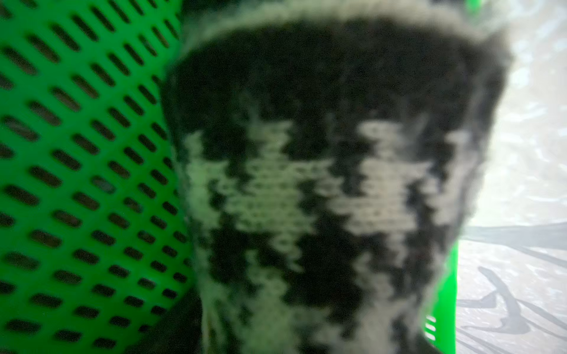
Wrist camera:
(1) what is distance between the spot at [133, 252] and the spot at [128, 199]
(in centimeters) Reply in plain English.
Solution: The 3D distance between the spot at [133, 252] and the spot at [128, 199] comes to 1.8 cm.
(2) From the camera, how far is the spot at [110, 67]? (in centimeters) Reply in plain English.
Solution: The distance from the camera to the spot at [110, 67] is 6.5 cm.
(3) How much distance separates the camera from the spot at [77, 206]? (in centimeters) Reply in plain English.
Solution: From where the picture was taken, the spot at [77, 206] is about 6.1 cm away.
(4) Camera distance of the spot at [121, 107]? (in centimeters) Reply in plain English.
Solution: From the viewpoint of this photo, the spot at [121, 107] is 6.8 cm away.
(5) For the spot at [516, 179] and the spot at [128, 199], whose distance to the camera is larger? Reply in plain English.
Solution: Of the spot at [516, 179] and the spot at [128, 199], the more distant from the viewpoint is the spot at [516, 179].
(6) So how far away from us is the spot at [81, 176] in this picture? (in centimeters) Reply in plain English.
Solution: The z-distance from the camera to the spot at [81, 176] is 6.1 cm.
